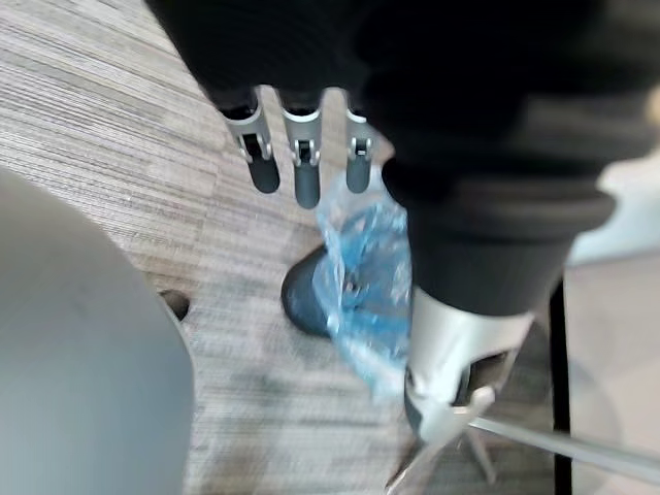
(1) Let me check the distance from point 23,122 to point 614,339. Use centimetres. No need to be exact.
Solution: 139 cm.
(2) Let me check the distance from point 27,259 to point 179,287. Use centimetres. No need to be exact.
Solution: 47 cm.
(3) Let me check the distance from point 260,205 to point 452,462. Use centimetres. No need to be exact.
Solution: 74 cm.
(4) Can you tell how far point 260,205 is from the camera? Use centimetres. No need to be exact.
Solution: 64 cm.
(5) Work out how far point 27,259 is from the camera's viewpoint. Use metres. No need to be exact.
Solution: 0.11 m.
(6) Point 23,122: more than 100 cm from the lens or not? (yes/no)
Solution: No.
